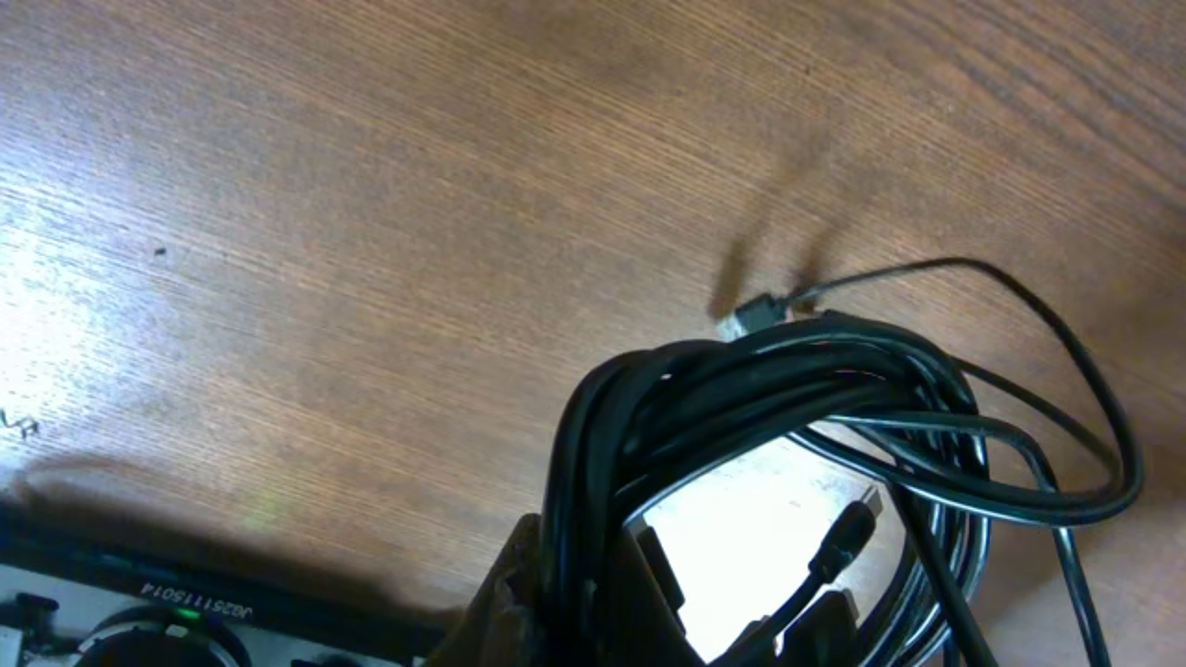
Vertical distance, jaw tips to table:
165 mm.
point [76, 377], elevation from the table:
0 mm.
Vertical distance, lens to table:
244 mm.
